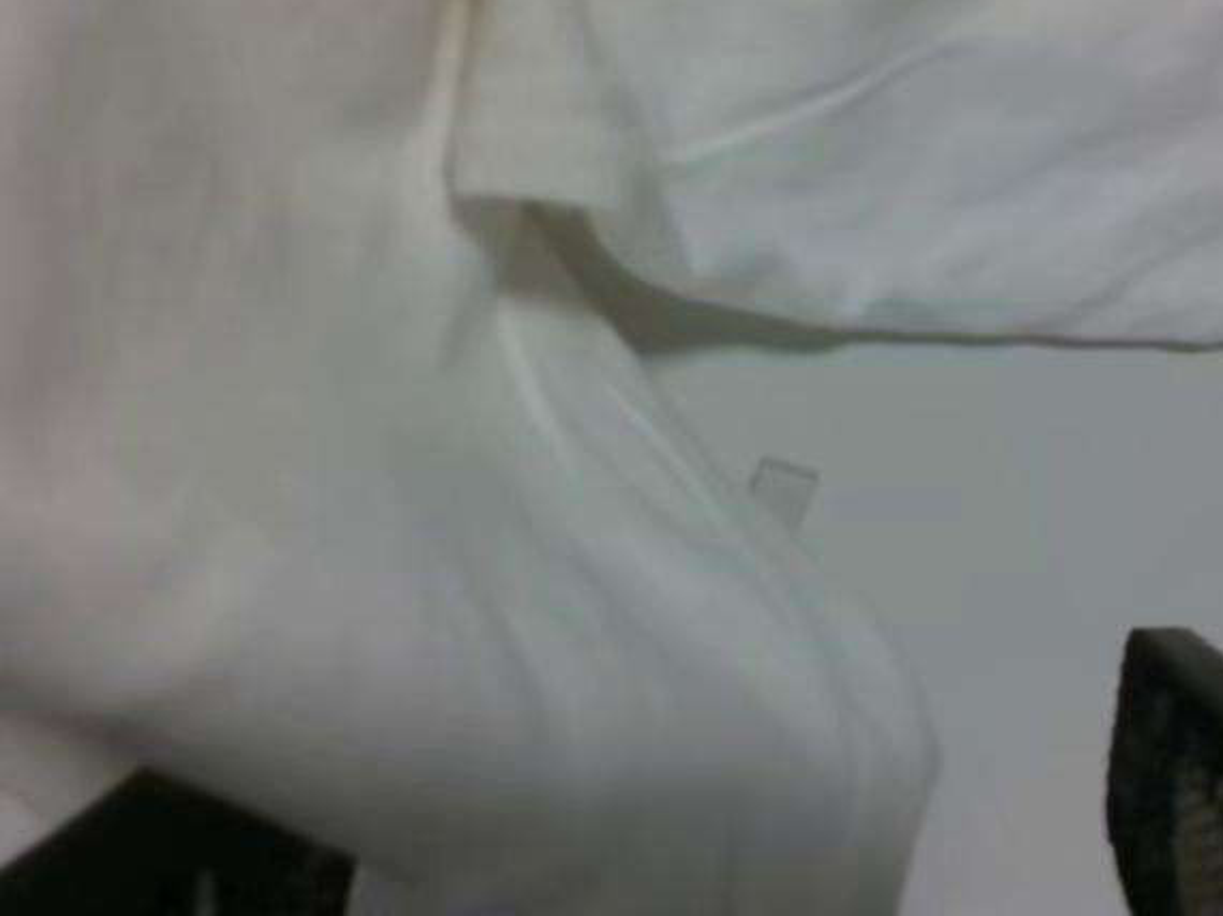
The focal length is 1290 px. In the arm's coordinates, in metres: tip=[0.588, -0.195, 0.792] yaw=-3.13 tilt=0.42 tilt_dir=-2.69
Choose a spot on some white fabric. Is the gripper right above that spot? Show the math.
White fabric: at (546, 606)
Going straight down, the gripper lands at: (636, 642)
Offset right in the picture: about -0.010 m
Offset up in the picture: about 0.006 m
Picture right, in the arm's axes = (cos(yaw), sin(yaw)) = (cos(-3.13), sin(-3.13)) = (-1.000, -0.012)
Picture up, in the arm's axes = (-sin(yaw), cos(yaw)) = (0.012, -1.000)
Move = offset right * picture right + offset up * picture up = -0.010 * (-1.000, -0.012) + 0.006 * (0.012, -1.000) = (0.010, -0.006) m
Goal = tip + move = (0.588, -0.195) + (0.010, -0.006) = (0.598, -0.201) m
Distance to move = sqrt(0.010^2 + (-0.006)^2) = 0.012 m
Lined up (within 0.02 m)? 0.012 < 0.02, so yes
